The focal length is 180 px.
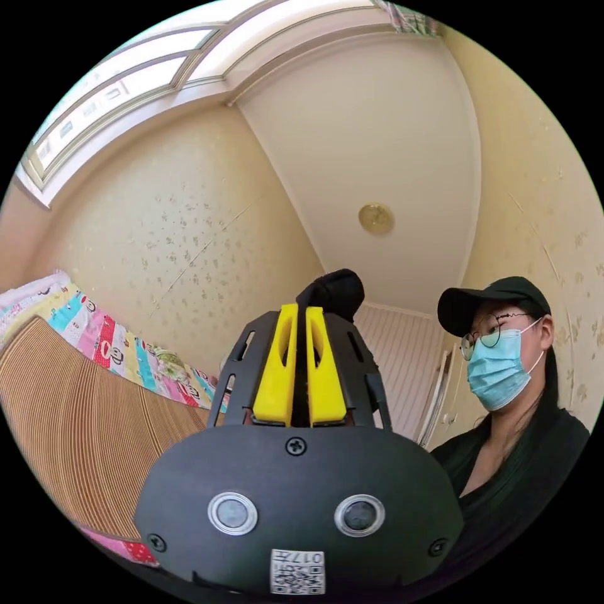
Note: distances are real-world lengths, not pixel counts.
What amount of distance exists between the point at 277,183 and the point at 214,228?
3.372 ft

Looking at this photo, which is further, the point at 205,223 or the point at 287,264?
the point at 287,264

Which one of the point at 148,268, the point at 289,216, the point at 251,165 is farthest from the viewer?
the point at 289,216

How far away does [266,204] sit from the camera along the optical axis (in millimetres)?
1847

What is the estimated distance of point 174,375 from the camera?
1.095m

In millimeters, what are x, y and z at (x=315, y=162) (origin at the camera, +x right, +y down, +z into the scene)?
(100, -1581, 1521)

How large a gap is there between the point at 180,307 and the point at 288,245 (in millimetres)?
1502

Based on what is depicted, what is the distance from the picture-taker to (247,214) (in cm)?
171.0

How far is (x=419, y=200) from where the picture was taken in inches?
53.44

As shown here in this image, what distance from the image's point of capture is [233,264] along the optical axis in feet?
5.664

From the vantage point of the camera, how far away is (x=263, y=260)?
200.0 centimetres

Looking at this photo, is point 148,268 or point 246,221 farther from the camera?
point 246,221

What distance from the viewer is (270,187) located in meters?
1.837

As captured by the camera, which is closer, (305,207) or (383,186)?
(383,186)

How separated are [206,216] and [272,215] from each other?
806 mm

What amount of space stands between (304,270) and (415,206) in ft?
5.525

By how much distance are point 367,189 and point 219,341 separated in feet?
7.397

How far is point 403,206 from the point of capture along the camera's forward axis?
1.502 meters

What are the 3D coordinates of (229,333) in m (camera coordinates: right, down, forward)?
(-0.844, 0.268, 1.832)

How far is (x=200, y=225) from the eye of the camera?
1375mm

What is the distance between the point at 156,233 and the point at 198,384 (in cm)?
135.1

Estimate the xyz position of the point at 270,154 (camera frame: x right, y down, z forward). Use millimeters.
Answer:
(-431, -1848, 1617)

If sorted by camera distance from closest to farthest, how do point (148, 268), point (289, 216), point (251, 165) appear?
point (148, 268), point (251, 165), point (289, 216)
